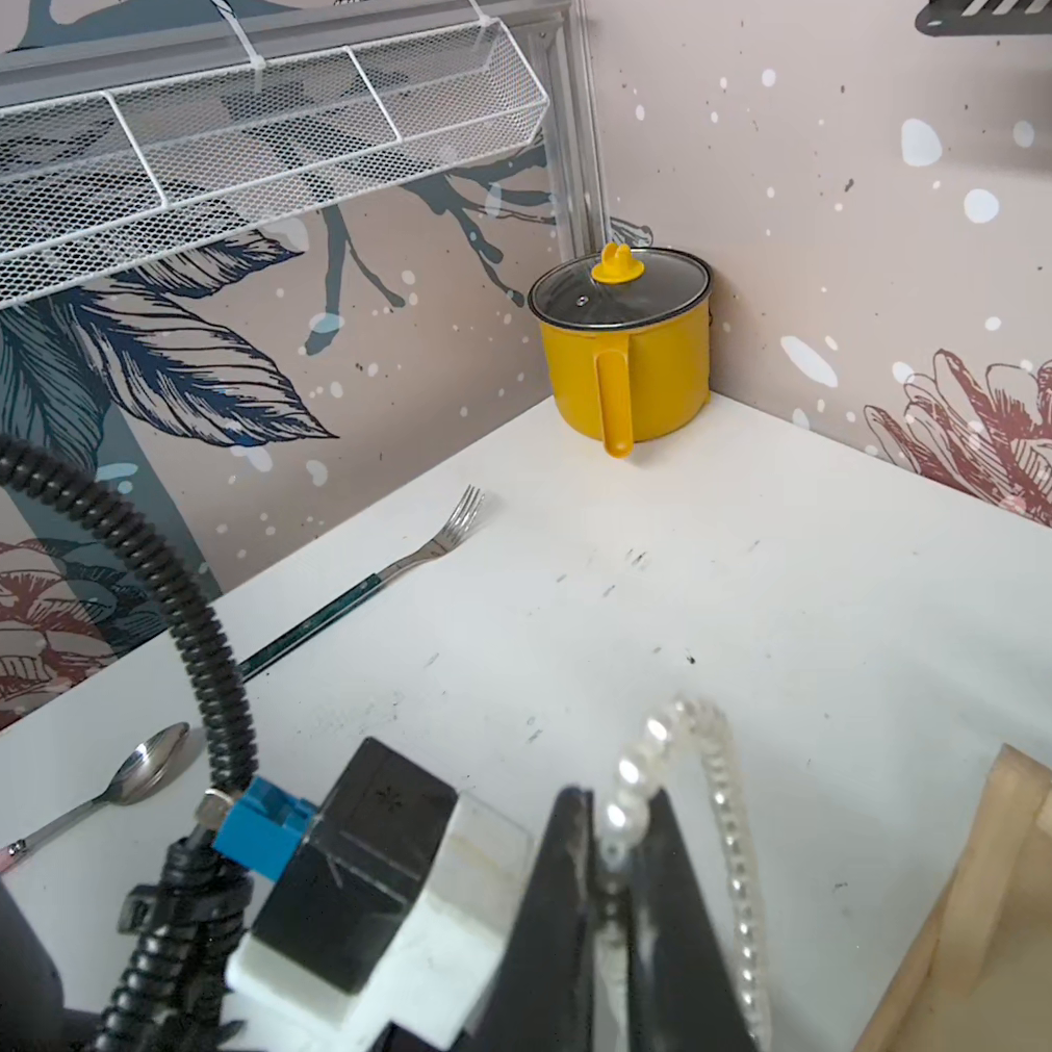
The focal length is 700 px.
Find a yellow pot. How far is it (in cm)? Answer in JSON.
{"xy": [620, 307], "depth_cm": 60.6}
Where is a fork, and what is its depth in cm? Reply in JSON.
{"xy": [454, 532], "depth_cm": 58.5}
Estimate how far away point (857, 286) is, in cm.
59.3
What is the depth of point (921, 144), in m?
0.51
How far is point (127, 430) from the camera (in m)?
0.54
